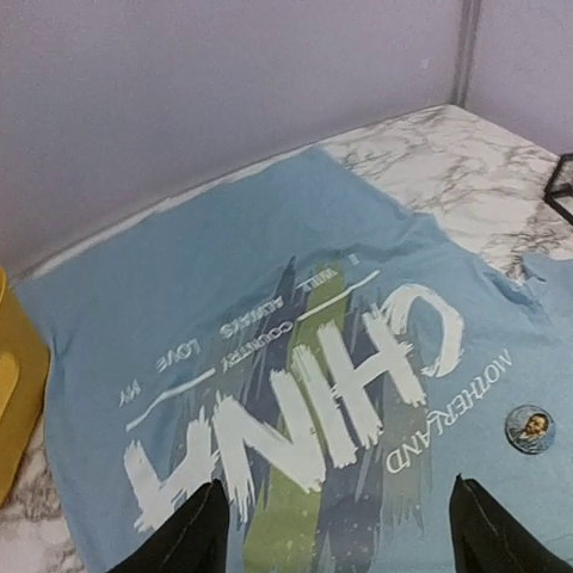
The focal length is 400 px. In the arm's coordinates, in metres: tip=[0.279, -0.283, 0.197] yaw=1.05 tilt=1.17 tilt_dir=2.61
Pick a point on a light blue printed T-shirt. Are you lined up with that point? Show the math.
Light blue printed T-shirt: pixel (287, 337)
Where the gripper would land, going straight down: (335, 562)
Error right in the picture ≈ -0.042 m
Error up in the picture ≈ 0.192 m
Picture right, in the arm's axes = (cos(yaw), sin(yaw)) = (cos(1.05), sin(1.05)) = (0.498, 0.867)
Picture up, in the arm's axes = (-sin(yaw), cos(yaw)) = (-0.867, 0.498)
Move = error right * picture right + error up * picture up = -0.042 * (0.498, 0.867) + 0.192 * (-0.867, 0.498) = (-0.187, 0.059) m
Target = tip + move = (0.279, -0.283) + (-0.187, 0.059) = (0.092, -0.224) m
Length of the move = sqrt((-0.187)^2 + 0.059^2) = 0.196 m
Lined up (within 0.02 m)? 0.196 >= 0.02, so no
